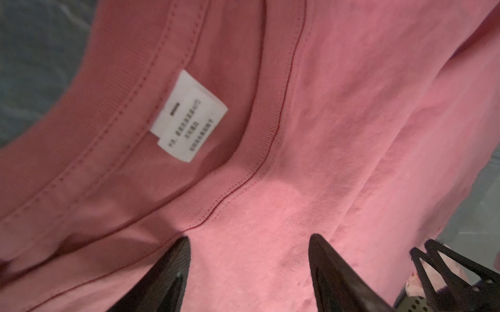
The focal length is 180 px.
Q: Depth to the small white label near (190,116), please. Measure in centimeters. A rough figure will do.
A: 7 cm.
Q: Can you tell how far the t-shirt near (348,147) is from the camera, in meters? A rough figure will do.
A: Estimated at 0.11 m.
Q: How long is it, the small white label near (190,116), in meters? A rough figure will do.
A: close to 0.03 m
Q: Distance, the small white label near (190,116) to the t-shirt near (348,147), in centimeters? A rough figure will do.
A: Best guess: 9 cm.
